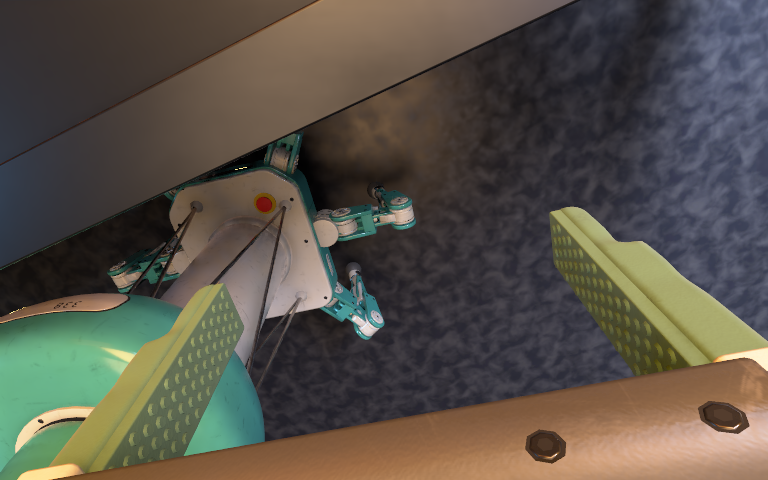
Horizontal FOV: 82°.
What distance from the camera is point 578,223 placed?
0.423ft

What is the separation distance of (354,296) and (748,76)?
1118mm

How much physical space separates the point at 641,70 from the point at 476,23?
1064 millimetres

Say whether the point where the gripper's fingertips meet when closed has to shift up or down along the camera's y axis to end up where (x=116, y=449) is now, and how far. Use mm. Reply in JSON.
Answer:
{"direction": "down", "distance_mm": 32}

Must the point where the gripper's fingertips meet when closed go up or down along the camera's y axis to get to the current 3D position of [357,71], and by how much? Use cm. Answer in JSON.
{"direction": "up", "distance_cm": 11.1}

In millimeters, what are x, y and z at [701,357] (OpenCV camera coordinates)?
(55, 20, 77)

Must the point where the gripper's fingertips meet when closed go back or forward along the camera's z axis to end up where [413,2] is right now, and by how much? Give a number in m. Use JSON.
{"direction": "forward", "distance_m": 0.095}

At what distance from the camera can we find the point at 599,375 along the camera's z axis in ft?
4.89

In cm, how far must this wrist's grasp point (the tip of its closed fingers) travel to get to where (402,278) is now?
119.3

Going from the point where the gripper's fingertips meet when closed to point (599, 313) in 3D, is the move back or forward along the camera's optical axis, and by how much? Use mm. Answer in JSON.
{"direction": "back", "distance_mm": 39}

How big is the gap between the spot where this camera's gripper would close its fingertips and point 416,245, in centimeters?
114.5

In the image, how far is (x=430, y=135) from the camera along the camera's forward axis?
3.808ft

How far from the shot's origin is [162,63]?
289 mm

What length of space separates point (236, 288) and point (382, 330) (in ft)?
2.49

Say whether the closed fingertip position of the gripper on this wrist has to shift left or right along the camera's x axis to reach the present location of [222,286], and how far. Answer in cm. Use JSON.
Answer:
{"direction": "left", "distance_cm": 5.6}

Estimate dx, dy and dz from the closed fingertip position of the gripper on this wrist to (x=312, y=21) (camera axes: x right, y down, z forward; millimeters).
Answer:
(-41, -135, 99)

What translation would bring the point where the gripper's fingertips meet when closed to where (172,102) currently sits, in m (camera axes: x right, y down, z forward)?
(-0.129, -0.095, 0.117)

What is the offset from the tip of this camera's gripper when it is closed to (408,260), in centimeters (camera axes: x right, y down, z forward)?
(7.1, 4.9, 116.1)

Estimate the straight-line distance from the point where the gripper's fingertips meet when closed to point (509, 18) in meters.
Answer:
0.18

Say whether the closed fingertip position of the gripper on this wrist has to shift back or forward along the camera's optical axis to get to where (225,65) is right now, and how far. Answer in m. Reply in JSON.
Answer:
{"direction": "forward", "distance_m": 0.109}
